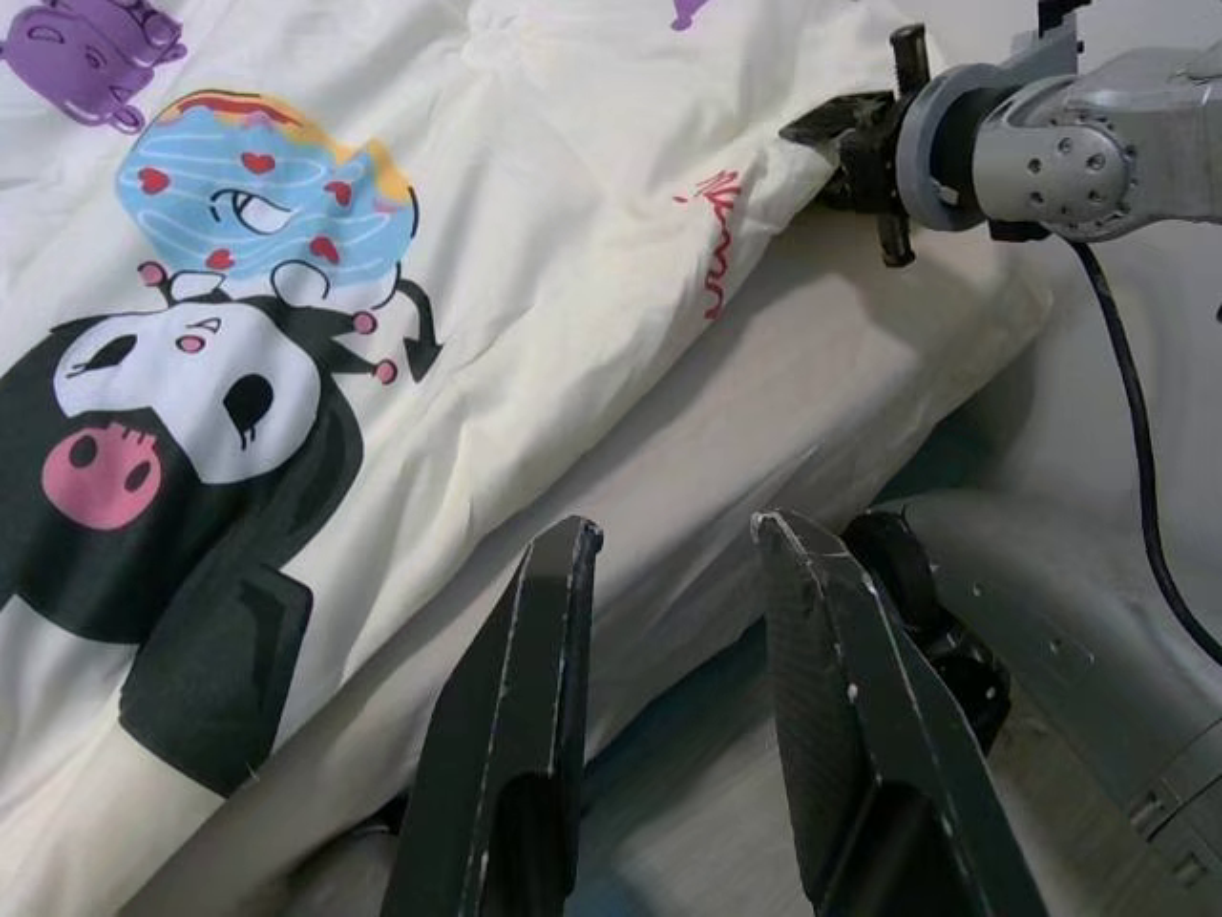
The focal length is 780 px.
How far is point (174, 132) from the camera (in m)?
0.353
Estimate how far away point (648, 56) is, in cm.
42.6
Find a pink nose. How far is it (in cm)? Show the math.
Position in the image: (104, 472)
Edges: (102, 428), (102, 530)
Size in pixels = 530 − 428 = 102 px
Actual size ≈ 3.7 cm
Depth = focal length × actual size / size in pixels = 780 × 3.7 / 102 = 28.3 cm
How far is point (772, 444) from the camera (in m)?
0.392
